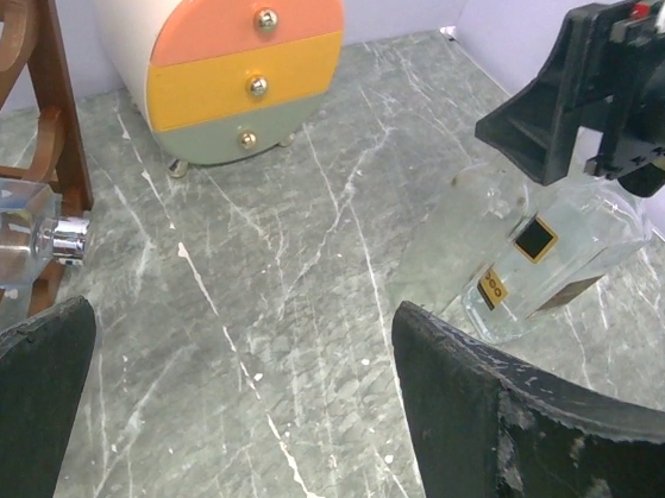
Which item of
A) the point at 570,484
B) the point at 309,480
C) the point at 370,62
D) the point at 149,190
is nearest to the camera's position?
the point at 570,484

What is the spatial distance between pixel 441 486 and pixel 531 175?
279 millimetres

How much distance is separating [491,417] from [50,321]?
0.308 ft

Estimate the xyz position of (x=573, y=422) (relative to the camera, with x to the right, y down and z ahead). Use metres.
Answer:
(0.031, 0.022, 0.071)

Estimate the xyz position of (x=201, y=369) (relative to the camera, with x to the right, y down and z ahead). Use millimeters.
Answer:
(-127, 116, 484)

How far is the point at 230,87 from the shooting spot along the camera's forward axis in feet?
1.714

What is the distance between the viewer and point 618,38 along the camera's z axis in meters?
0.282

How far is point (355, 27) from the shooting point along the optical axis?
0.842m

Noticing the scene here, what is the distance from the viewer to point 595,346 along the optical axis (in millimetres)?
619

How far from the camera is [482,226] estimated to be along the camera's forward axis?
1.699 ft

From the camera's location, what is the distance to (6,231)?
30.7cm

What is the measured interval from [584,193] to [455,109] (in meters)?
0.398

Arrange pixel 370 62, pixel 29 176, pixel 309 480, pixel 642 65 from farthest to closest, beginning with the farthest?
pixel 370 62
pixel 309 480
pixel 29 176
pixel 642 65

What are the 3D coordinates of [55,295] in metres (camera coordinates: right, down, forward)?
(-0.277, 0.047, 0.481)

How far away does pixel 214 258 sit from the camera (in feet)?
1.829

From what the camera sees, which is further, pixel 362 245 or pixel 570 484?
pixel 362 245

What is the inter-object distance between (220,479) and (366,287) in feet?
0.844

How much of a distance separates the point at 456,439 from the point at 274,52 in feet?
1.599

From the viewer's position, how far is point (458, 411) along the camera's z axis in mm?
105

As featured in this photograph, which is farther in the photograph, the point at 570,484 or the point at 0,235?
the point at 0,235

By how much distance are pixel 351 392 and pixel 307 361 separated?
0.052m

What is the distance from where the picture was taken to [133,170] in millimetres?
599

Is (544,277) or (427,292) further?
(427,292)
